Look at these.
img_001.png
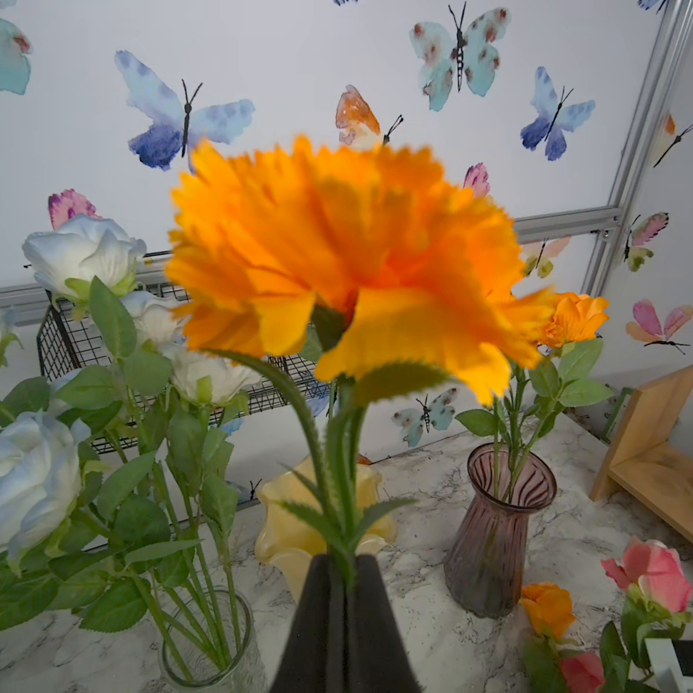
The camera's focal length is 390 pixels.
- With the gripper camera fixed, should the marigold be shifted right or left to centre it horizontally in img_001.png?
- left
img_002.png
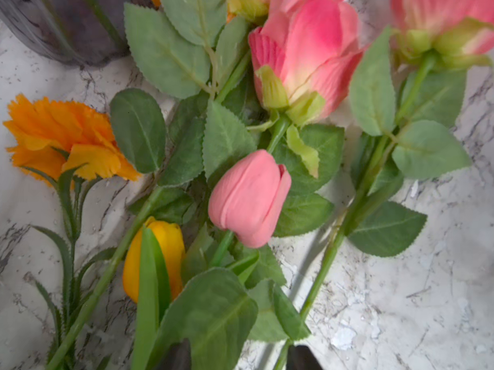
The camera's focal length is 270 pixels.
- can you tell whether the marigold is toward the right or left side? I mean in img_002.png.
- left
